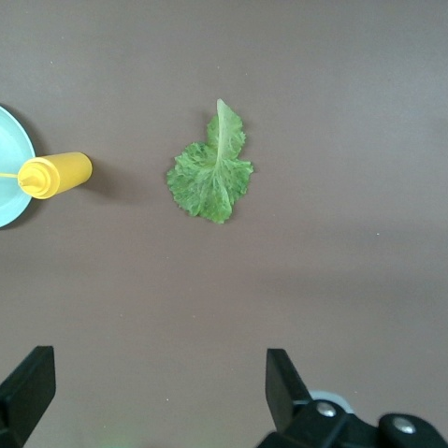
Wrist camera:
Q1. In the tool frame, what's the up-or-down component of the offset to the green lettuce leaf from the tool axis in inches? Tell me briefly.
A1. 3.3 inches up.

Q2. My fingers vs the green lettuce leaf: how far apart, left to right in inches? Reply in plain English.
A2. Roughly 1.7 inches to the right for the green lettuce leaf.

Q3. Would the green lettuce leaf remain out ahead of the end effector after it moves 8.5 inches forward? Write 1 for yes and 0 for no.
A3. 1

